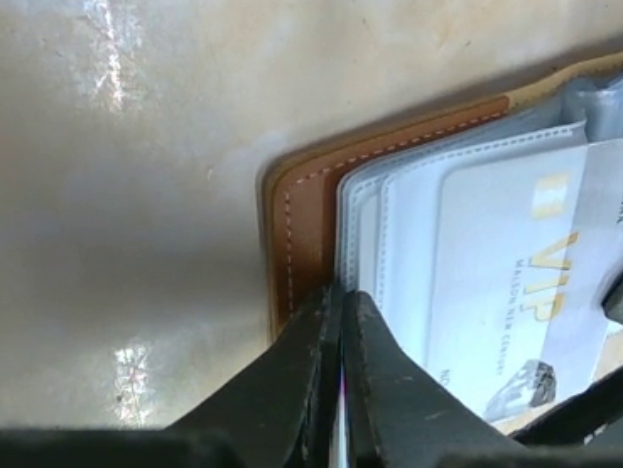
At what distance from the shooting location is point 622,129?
6.83 inches

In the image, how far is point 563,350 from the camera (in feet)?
0.643

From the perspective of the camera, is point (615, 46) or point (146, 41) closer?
point (146, 41)

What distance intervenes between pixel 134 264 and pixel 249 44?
1.59 inches

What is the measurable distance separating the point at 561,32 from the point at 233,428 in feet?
0.414

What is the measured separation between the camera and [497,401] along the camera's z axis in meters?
0.193

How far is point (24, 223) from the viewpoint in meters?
0.106

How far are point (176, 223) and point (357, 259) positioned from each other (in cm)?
3.8

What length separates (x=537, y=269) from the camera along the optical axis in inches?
6.82

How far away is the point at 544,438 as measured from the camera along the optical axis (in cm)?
28.7

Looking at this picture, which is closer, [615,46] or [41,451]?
[41,451]

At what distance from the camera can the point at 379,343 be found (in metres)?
0.109

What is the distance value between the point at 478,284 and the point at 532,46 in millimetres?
55

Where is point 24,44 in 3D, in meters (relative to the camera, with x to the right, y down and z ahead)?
(-0.037, -0.024, 0.094)

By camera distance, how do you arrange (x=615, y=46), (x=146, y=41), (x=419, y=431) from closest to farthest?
(x=419, y=431)
(x=146, y=41)
(x=615, y=46)

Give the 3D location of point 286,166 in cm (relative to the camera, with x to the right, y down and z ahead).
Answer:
(-0.4, -1.2, 13.0)

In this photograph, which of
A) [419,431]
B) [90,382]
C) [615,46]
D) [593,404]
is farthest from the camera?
[593,404]

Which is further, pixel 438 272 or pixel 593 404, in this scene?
pixel 593 404

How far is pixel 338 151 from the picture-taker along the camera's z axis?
134 mm

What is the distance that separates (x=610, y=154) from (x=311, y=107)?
0.083m

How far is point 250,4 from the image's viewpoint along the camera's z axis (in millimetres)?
112

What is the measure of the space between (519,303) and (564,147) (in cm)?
4.0

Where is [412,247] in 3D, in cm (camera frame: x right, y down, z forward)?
(2.1, 0.3, 15.0)
